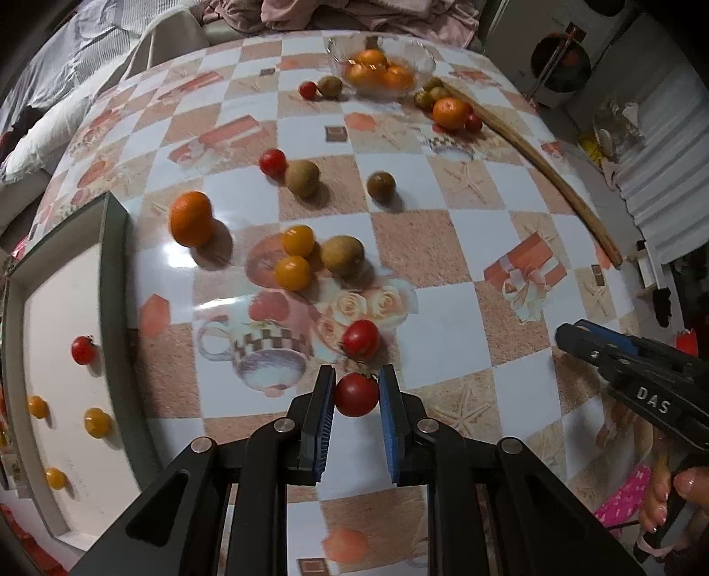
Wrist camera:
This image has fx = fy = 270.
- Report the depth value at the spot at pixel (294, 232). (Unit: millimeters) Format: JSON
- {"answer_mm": 164}
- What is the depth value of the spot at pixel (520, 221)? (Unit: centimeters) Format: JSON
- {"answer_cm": 21.4}
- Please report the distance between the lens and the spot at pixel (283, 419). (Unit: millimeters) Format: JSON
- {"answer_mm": 82}
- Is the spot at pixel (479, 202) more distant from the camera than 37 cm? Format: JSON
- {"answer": false}
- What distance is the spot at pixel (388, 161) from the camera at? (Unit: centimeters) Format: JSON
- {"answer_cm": 21.3}
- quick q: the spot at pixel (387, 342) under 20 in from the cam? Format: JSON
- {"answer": true}
